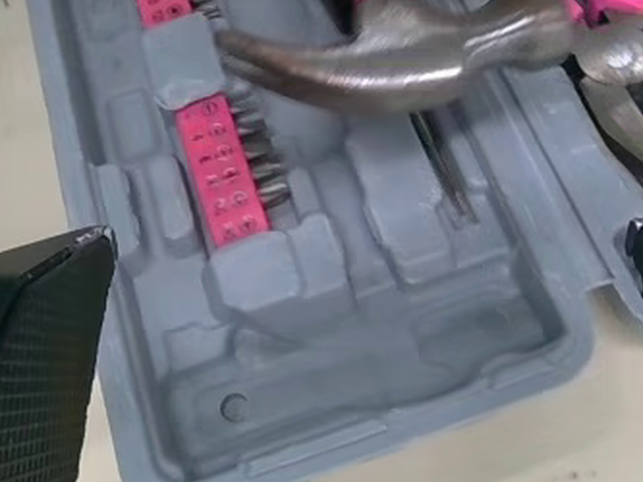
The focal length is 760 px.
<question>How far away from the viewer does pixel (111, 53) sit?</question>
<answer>245 millimetres</answer>
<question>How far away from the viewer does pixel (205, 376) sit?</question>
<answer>209 millimetres</answer>
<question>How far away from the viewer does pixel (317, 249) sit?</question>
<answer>204 millimetres</answer>
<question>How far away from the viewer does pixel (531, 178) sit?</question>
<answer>203 millimetres</answer>
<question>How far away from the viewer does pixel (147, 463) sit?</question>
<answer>192 millimetres</answer>
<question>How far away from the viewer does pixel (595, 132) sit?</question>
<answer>208 millimetres</answer>
